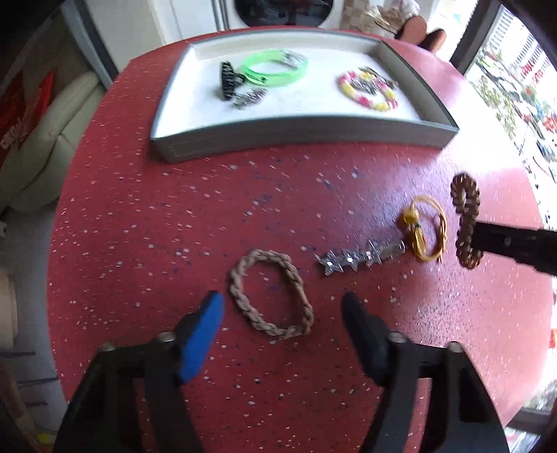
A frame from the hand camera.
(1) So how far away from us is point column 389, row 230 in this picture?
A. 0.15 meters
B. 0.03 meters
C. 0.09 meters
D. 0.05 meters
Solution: A.
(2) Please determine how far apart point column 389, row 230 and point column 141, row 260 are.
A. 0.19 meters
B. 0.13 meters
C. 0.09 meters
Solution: A.
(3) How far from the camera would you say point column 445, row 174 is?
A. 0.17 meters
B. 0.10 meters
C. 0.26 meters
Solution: A.
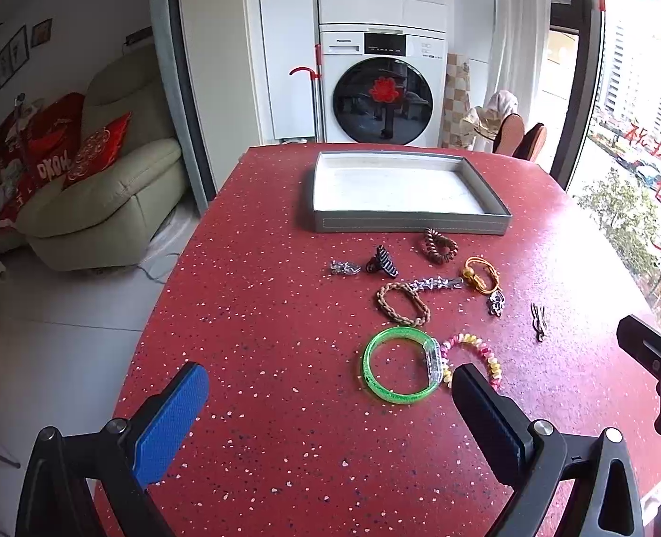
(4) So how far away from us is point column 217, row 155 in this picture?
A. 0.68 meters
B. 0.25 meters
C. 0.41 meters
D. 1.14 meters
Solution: D.
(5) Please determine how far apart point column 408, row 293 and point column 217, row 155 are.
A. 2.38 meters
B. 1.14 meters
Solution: B.
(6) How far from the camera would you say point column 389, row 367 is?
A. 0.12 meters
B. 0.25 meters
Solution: B.
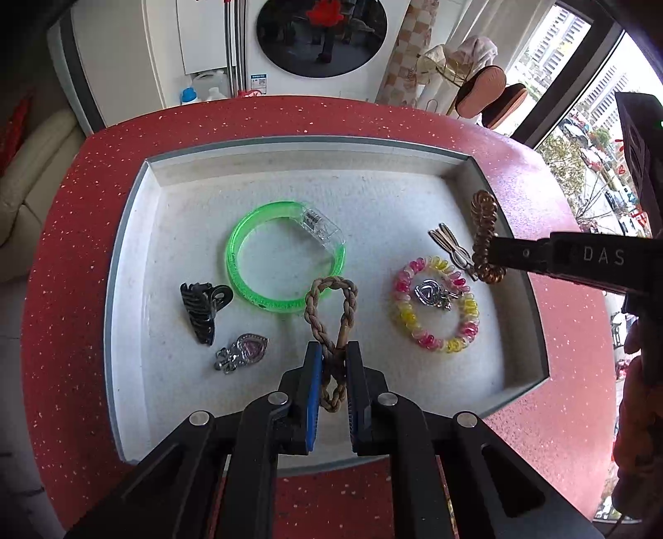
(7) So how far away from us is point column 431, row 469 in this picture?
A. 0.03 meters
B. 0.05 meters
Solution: B.
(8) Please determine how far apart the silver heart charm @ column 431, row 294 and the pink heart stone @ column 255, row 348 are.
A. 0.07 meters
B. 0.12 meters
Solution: B.
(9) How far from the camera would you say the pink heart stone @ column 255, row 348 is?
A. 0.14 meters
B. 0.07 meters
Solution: A.
